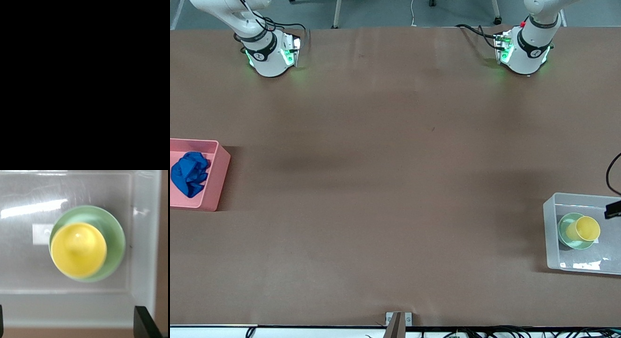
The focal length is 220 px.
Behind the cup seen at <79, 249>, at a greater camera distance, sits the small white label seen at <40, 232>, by 8.1 centimeters.
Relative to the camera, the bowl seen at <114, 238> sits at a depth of 34.4 centimeters.
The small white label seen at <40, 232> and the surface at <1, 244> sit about 7.3 centimeters from each other.
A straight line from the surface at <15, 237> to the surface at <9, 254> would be 3.3 centimeters long.
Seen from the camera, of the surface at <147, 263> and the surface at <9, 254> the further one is the surface at <9, 254>.
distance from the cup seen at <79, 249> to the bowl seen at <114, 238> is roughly 6.7 centimeters
